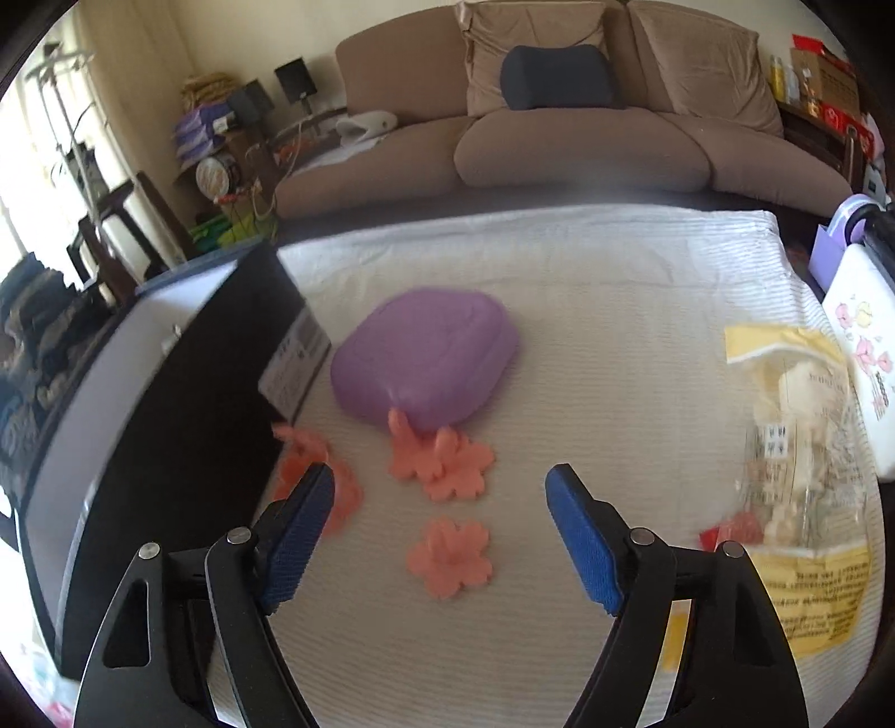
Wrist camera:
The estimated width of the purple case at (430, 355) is 11.9 centimetres.
